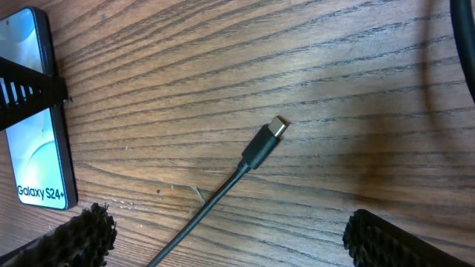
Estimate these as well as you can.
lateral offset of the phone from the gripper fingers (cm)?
left 15.6 centimetres
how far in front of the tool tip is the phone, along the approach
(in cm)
9.6 centimetres
